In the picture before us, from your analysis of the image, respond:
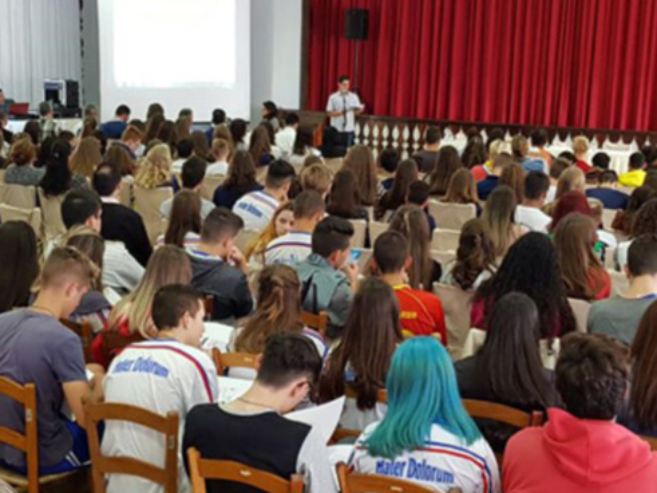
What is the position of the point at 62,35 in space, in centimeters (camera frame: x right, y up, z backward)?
(-422, 333, -1643)

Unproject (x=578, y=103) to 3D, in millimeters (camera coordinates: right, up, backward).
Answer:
(3520, 2000, -14573)

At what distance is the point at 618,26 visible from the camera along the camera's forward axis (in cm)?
1415

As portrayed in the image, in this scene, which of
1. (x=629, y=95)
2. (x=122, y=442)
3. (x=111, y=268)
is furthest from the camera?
(x=629, y=95)

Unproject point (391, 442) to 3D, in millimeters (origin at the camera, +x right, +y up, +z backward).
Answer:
(175, -546, -2846)

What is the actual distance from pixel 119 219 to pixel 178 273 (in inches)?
92.1

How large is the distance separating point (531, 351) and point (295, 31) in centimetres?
1338

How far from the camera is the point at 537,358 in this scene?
10.9 ft

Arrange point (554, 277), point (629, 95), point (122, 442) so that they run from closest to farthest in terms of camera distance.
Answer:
point (122, 442), point (554, 277), point (629, 95)

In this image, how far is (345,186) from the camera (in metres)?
6.78

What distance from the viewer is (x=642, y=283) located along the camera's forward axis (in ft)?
14.0

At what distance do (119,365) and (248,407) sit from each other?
656mm

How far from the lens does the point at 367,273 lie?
5187mm

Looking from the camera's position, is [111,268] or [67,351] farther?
[111,268]

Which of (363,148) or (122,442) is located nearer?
(122,442)

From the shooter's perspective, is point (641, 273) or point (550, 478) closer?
point (550, 478)

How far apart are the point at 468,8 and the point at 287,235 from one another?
33.9 feet

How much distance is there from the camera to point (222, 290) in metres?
4.98

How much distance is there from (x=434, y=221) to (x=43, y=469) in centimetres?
381

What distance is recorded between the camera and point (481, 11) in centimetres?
1501

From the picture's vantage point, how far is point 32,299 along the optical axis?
474cm

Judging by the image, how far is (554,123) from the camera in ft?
48.6

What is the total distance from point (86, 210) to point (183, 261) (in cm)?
168
